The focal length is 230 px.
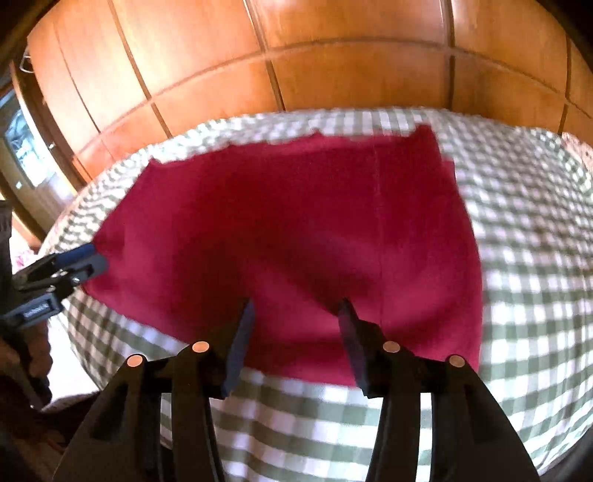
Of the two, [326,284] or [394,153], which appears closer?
[326,284]

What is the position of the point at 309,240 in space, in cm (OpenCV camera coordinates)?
(1.0, -0.6, 17.4)

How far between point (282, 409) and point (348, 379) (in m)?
0.052

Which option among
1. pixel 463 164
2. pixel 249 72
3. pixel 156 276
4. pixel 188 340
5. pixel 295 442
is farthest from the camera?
pixel 249 72

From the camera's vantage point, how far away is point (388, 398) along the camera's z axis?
0.053m

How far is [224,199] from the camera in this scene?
22.8cm

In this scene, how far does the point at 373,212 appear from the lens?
0.171 m

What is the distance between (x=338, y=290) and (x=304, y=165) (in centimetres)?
13.6

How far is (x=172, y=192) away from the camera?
267 mm

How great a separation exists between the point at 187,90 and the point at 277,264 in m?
0.614

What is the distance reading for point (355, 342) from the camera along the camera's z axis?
8.8 centimetres

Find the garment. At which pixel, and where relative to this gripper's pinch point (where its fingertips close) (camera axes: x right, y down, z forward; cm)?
[289, 236], offset (-0.6, -4.6, 5.1)

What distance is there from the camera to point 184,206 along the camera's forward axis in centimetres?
24.1

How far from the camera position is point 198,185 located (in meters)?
0.258

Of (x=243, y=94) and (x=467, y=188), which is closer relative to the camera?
(x=467, y=188)

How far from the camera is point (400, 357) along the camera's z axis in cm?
7.0

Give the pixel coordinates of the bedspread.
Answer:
[530,259]

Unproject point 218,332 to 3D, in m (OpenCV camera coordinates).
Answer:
(-0.032, 0.035, 0.088)

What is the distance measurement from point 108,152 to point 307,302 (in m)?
1.110
